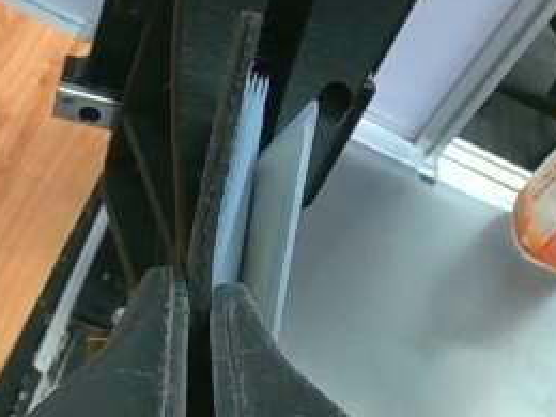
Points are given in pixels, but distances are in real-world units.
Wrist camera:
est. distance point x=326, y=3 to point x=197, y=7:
3 cm
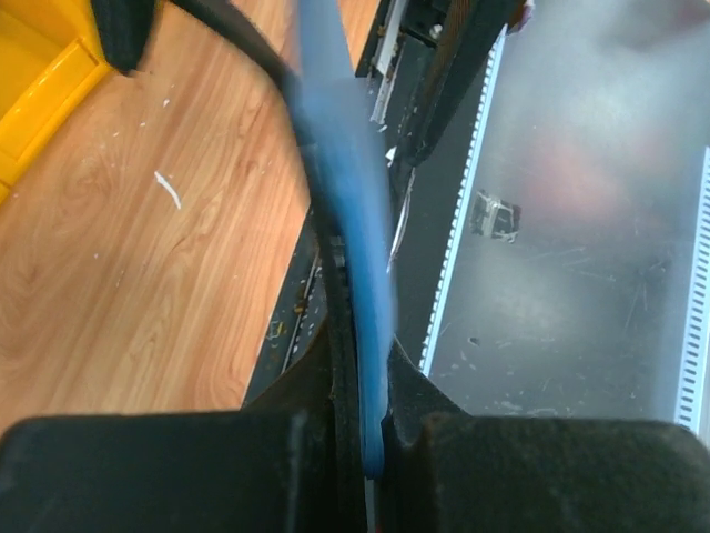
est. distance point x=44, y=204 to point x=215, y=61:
18 cm
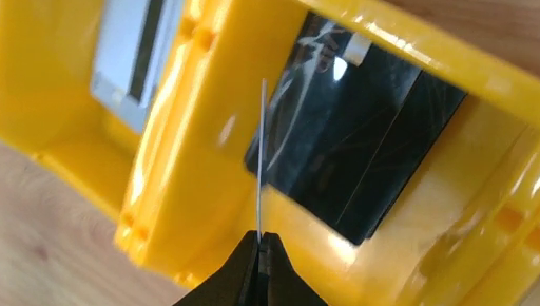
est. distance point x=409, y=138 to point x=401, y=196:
4 cm
